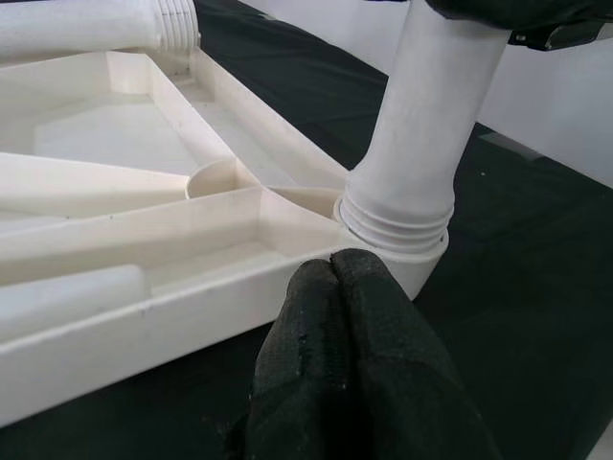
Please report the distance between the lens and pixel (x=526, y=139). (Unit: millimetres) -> 413
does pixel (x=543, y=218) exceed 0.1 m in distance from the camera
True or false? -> true
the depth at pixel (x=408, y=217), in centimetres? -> 16.3
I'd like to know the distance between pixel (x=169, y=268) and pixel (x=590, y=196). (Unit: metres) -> 0.365
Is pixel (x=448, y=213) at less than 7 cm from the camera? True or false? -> false
